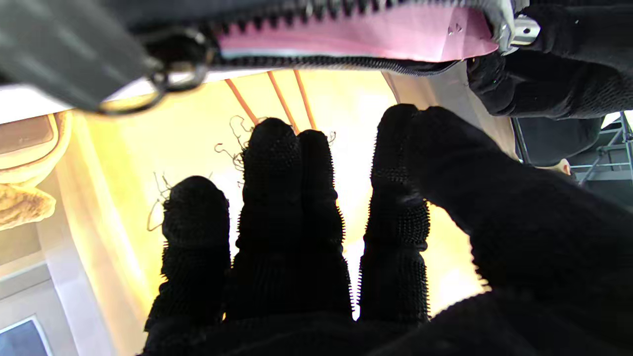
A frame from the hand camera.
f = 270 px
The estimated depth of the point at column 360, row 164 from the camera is 60.3 cm.
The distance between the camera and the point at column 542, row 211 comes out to 5.7 cm.
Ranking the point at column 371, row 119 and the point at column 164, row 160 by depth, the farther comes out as the point at column 371, row 119.
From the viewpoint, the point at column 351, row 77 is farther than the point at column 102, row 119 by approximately 24.3 cm.
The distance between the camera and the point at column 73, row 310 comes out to 35.0 cm.
